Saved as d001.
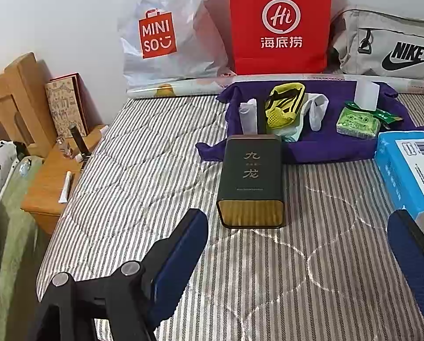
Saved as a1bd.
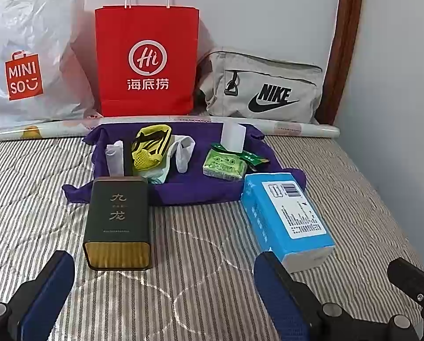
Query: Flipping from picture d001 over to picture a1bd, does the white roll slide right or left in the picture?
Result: Left
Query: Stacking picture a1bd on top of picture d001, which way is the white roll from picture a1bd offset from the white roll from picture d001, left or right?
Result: Left
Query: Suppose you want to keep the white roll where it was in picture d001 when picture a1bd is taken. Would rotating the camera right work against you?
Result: Yes
